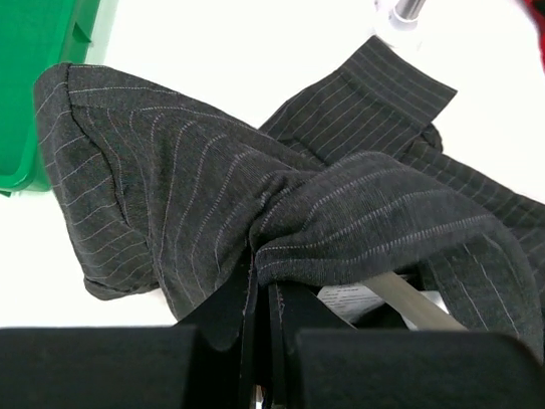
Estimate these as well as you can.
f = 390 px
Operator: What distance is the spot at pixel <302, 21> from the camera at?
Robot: Approximately 0.449 m
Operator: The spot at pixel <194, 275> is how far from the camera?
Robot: Approximately 0.154 m
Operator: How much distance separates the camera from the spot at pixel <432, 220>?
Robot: Approximately 0.115 m
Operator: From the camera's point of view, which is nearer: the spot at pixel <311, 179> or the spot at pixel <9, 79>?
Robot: The spot at pixel <311, 179>
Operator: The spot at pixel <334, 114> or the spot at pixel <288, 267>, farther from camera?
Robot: The spot at pixel <334, 114>
